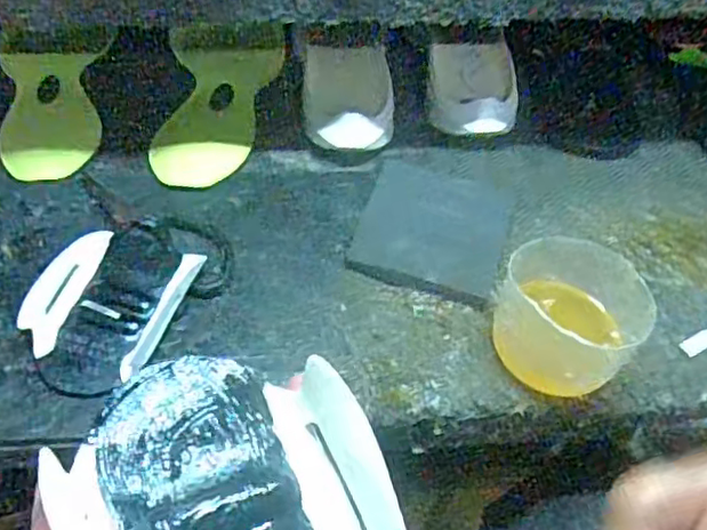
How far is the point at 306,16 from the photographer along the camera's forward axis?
67.8 centimetres

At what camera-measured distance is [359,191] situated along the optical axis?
0.607 meters

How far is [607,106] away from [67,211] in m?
0.493

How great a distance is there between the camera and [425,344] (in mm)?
513

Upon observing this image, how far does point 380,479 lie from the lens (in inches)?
9.15

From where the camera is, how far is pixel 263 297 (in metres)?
0.542

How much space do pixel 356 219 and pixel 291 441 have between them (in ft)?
1.166

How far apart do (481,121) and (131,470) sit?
501 mm

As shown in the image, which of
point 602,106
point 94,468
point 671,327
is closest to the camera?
point 94,468

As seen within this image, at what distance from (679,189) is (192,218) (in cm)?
43.3

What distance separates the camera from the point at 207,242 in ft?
1.864

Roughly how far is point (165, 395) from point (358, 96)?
0.480 meters

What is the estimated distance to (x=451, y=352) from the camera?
509 mm

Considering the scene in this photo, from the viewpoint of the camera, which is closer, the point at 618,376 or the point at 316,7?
the point at 618,376

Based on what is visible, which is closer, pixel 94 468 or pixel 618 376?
pixel 94 468

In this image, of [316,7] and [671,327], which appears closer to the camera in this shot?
[671,327]

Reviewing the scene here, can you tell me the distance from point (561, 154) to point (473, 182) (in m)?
0.092

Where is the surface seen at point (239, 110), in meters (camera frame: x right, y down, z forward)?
(-0.115, -0.155, 0.677)

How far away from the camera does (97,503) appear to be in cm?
22.0

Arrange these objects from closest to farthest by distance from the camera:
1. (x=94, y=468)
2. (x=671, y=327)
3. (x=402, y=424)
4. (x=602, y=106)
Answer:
(x=94, y=468) < (x=402, y=424) < (x=671, y=327) < (x=602, y=106)

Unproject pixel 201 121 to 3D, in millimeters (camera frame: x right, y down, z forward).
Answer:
(-151, -142, 670)

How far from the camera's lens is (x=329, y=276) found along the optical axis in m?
0.556

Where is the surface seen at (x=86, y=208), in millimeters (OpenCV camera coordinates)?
(-235, -50, 590)
